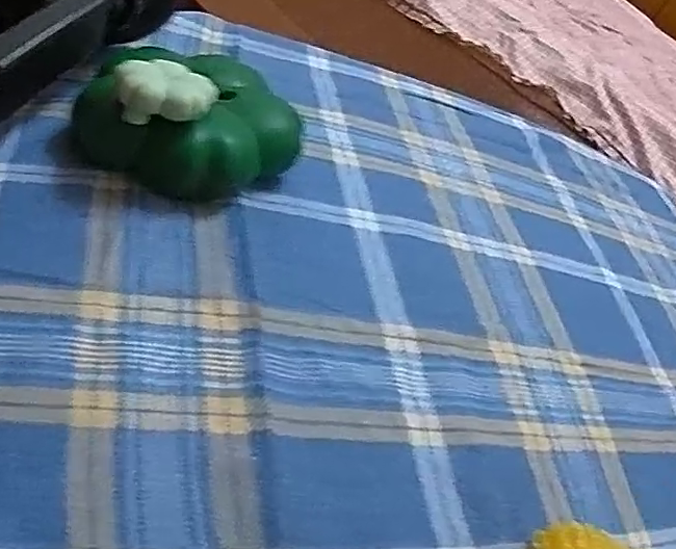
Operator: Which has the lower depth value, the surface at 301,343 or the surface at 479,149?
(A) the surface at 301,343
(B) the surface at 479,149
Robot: A
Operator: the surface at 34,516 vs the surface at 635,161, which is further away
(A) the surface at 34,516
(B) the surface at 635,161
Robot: B
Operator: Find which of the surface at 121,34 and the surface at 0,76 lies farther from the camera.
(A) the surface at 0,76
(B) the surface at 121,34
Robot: B
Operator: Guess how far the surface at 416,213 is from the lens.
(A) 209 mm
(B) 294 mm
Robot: B
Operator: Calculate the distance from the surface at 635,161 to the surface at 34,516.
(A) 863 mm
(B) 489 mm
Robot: A
